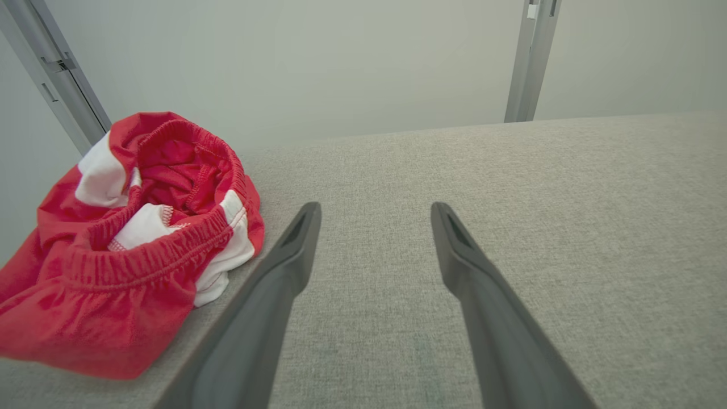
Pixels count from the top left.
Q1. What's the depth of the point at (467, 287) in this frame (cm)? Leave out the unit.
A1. 7.8

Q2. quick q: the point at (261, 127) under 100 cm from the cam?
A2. yep

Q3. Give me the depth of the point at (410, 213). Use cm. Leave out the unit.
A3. 22.0

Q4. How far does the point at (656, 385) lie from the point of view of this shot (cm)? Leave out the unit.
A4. 11.3

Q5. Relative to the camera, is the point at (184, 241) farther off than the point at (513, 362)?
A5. yep

